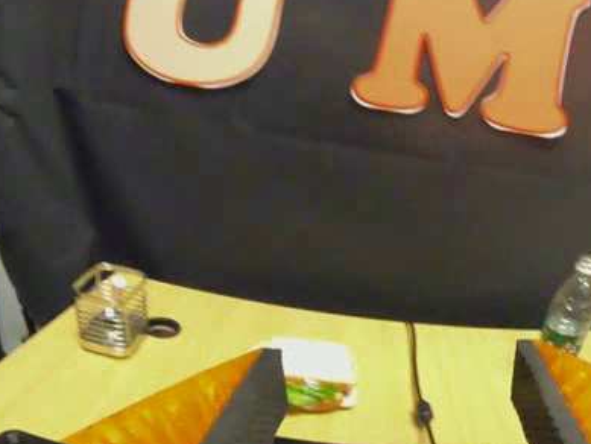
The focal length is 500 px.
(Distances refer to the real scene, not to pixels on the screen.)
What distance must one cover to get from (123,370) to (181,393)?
522 mm

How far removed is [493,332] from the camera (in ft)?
2.469

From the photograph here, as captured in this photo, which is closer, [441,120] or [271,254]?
[441,120]

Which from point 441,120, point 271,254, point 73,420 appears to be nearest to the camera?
point 73,420

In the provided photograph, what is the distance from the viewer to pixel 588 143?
2.197ft

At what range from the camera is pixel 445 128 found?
28.64 inches

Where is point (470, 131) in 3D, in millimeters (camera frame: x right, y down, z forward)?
(275, -160, 720)

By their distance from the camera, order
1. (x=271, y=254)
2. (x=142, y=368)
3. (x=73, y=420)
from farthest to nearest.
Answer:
(x=271, y=254), (x=142, y=368), (x=73, y=420)

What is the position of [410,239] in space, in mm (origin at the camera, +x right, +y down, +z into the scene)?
(195, 37, 816)

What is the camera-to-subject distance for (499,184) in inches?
29.16

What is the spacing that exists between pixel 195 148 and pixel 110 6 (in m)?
0.339

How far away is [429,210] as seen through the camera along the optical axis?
78.8 cm

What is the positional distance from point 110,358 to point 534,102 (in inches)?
29.88

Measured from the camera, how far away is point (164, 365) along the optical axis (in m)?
0.610

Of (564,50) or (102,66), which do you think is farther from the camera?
(102,66)

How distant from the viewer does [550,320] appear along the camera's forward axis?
0.578 meters

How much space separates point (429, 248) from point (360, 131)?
0.258m

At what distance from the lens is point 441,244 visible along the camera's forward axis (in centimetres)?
80.7

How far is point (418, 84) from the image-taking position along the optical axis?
71.4 centimetres

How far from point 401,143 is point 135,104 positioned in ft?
1.567

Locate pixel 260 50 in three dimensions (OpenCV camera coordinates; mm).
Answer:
(-65, -311, 746)

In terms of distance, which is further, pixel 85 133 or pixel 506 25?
pixel 85 133

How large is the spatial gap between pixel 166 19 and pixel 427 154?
51.8 centimetres
